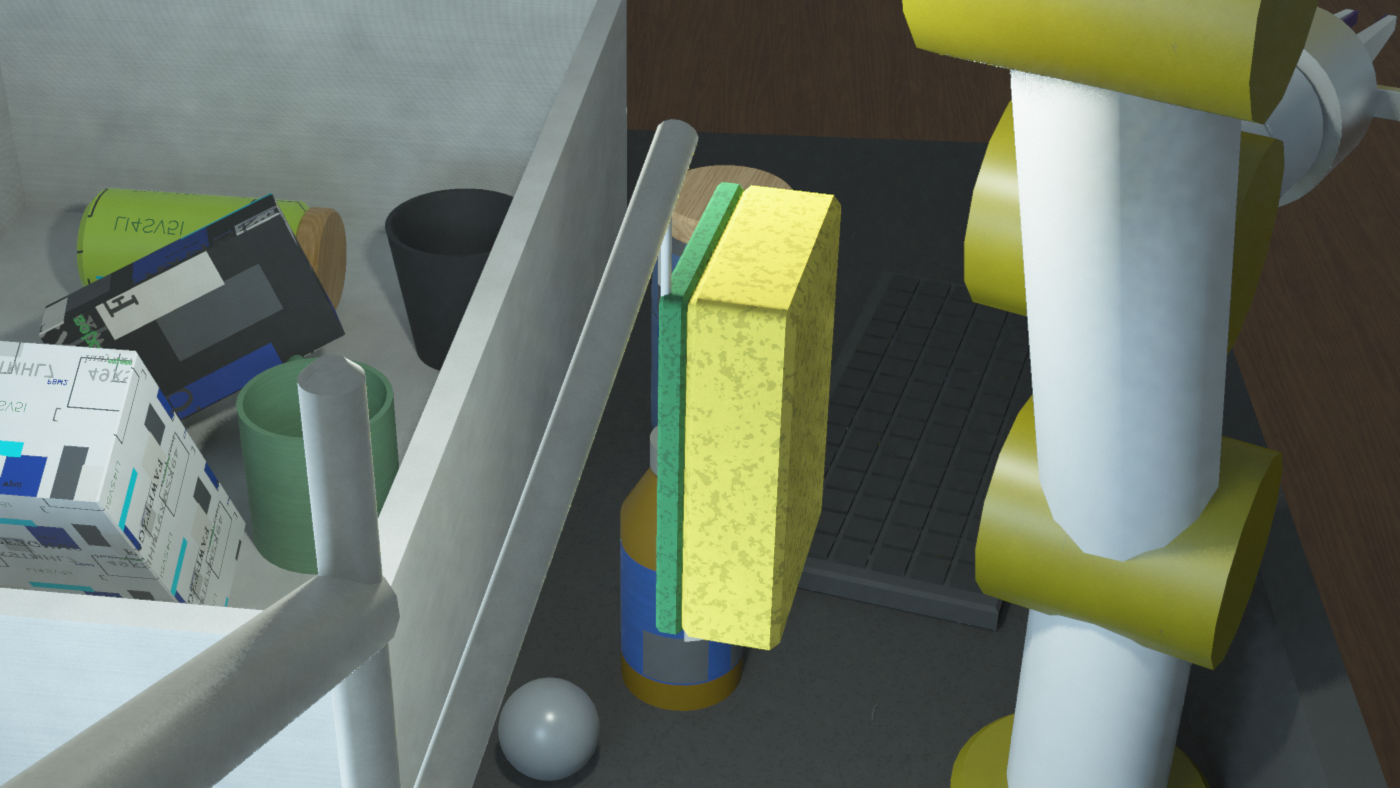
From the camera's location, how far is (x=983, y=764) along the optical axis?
2.595 ft

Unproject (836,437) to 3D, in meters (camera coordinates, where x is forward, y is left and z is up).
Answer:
(1.022, -0.071, -0.023)

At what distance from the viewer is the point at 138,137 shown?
3.986ft

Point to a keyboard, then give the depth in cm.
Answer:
(916, 448), 102.0 cm

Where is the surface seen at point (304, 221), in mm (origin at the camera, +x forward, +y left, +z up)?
(1105, 224, 98)

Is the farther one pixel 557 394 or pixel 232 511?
pixel 557 394

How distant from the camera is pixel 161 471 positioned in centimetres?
79.6

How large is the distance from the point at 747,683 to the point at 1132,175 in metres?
0.424

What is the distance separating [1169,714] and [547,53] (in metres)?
0.595

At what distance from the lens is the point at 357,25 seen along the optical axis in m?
1.158

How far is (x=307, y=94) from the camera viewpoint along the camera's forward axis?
1186 mm

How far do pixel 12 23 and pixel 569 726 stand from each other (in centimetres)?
63.6

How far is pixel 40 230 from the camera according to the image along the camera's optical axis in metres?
1.228

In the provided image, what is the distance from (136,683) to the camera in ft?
2.161

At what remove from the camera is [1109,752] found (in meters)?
0.729

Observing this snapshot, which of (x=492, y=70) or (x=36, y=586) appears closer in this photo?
(x=36, y=586)

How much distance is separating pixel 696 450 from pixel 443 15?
30.44 inches

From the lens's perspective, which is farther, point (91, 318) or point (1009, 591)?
point (91, 318)

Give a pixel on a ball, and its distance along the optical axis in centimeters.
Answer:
[549,729], 80.3 centimeters
